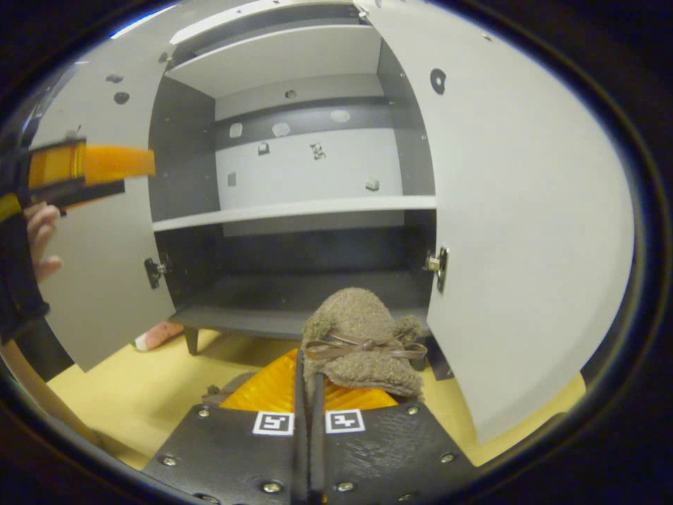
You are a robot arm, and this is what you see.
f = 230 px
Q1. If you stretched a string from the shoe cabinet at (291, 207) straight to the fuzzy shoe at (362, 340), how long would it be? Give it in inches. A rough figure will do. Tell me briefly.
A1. Best guess: 8 in.

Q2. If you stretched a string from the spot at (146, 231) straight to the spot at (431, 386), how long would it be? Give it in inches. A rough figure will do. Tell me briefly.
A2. Best guess: 23 in.

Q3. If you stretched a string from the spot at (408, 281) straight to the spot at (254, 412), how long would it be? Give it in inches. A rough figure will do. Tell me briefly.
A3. Best guess: 18 in.

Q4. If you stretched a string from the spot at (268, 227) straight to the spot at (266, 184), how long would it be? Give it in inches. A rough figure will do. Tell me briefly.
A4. Best guess: 5 in.

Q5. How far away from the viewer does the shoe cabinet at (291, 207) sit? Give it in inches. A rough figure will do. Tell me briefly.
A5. Around 11 in.

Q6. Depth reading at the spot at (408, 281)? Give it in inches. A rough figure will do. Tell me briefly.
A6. Roughly 19 in.

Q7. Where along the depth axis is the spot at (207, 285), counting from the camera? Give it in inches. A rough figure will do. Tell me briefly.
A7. I'd say 19 in.

